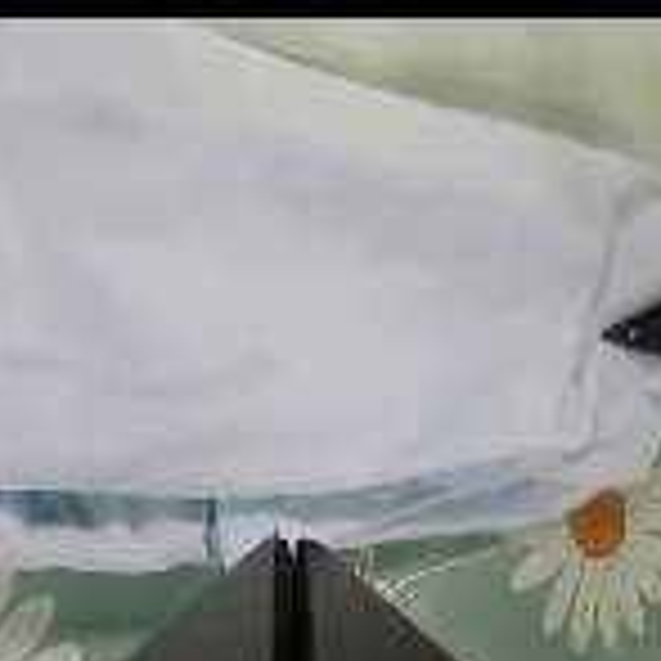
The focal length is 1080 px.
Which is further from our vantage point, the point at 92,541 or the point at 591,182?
the point at 591,182

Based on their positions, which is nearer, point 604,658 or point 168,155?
point 168,155

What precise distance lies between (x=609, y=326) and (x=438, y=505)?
0.402 ft

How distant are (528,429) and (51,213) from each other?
0.746 feet

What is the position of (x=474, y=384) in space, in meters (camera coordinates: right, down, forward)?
(0.061, 0.023, 0.457)

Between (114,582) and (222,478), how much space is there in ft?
0.17

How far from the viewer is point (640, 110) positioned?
540 millimetres

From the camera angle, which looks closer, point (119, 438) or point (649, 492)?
point (119, 438)

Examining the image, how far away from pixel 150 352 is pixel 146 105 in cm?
8.7

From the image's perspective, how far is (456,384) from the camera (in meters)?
0.45

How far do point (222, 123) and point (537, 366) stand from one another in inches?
6.98

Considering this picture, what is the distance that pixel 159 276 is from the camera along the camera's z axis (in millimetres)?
381

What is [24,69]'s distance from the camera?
0.36 metres

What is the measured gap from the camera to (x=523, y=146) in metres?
0.48

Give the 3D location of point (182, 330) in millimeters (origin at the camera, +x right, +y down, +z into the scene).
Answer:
(-53, 0, 383)

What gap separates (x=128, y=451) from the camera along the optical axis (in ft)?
1.21

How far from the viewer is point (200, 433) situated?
38.2cm

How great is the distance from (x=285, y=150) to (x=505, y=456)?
0.16 metres

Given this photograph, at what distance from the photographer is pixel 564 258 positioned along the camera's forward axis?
1.608 ft

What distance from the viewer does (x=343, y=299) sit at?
42.5cm

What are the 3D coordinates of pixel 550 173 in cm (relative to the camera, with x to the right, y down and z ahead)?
(9.8, -7.0, 49.0)
